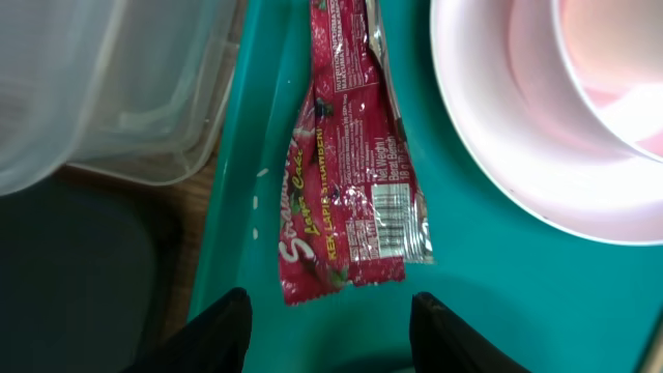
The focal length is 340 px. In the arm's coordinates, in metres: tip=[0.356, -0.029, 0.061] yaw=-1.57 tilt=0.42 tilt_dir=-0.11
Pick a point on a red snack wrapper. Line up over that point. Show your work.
Red snack wrapper: at (353, 212)
Going straight down, the gripper lands at: (325, 262)
Error right in the image ~ 0.013 m
Error up in the image ~ 0.020 m
Image right, in the arm's axes = (cos(yaw), sin(yaw)) = (cos(-1.57), sin(-1.57)) = (0.001, -1.000)
Image up, in the arm's axes = (-sin(yaw), cos(yaw)) = (1.000, 0.001)
Move = error right * image right + error up * image up = 0.013 * (0.001, -1.000) + 0.020 * (1.000, 0.001) = (0.020, -0.013) m
Goal = tip + move = (0.356, -0.029) + (0.020, -0.013) = (0.376, -0.042) m
Length of the move = sqrt(0.020**2 + (-0.013)**2) = 0.024 m
Lined up to begin with (within 0.02 m)? 0.024 >= 0.02, so no
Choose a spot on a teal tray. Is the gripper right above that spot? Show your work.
Teal tray: at (557, 293)
Going straight down, the gripper lands at: (325, 262)
Error right in the image ~ 0.117 m
Error up in the image ~ -0.022 m
Image right, in the arm's axes = (cos(yaw), sin(yaw)) = (cos(-1.57), sin(-1.57)) = (0.001, -1.000)
Image up, in the arm's axes = (-sin(yaw), cos(yaw)) = (1.000, 0.001)
Move = error right * image right + error up * image up = 0.117 * (0.001, -1.000) + (-0.022) * (1.000, 0.001) = (-0.022, -0.117) m
Goal = tip + move = (0.356, -0.029) + (-0.022, -0.117) = (0.334, -0.146) m
Length of the move = sqrt((-0.022)**2 + (-0.117)**2) = 0.119 m
Lined up (within 0.02 m)? 0.119 >= 0.02, so no
